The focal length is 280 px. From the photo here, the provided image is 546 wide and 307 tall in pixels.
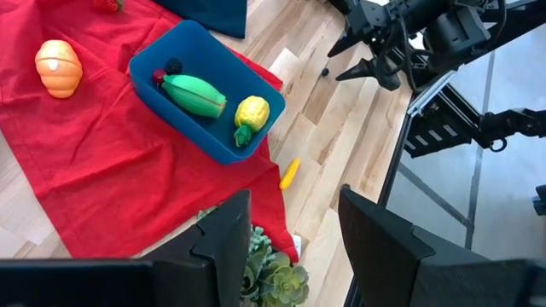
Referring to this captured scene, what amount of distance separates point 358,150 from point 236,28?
0.328 m

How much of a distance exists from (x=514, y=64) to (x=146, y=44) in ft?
13.815

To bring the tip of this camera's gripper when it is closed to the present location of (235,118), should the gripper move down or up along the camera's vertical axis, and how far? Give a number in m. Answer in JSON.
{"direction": "up", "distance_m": 0.075}

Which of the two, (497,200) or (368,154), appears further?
(497,200)

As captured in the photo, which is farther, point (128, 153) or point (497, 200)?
point (497, 200)

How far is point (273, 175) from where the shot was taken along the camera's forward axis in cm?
44.4

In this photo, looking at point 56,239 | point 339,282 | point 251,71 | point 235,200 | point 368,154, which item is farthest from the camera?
point 368,154

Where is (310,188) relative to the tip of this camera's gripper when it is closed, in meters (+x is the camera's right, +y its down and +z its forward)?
(0.053, 0.037, 0.372)

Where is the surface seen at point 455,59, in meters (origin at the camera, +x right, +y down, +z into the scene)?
(0.274, -0.146, 0.413)

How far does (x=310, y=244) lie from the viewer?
1.487 ft

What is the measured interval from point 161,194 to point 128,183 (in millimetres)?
43

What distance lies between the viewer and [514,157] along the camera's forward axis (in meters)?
2.767

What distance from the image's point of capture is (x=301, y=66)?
0.549 metres

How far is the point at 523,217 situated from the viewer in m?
2.529

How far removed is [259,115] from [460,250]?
1.191 ft

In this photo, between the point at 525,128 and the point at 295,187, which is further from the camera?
the point at 525,128

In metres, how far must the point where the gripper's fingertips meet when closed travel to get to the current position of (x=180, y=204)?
0.302

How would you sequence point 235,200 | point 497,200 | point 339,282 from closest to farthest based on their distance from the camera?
point 235,200
point 339,282
point 497,200

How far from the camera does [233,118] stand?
0.443 meters

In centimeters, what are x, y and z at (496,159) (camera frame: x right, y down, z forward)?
(211.7, 2.9, 260.4)

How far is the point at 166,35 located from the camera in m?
0.362

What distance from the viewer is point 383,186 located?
561 millimetres

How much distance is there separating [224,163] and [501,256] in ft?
9.023

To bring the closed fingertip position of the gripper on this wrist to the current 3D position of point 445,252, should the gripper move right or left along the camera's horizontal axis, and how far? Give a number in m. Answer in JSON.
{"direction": "right", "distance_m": 0.027}

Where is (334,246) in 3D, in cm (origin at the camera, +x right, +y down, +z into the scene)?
(10.3, 15.4, 47.3)

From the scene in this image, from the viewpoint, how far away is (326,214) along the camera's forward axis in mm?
483

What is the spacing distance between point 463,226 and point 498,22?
2.175 meters
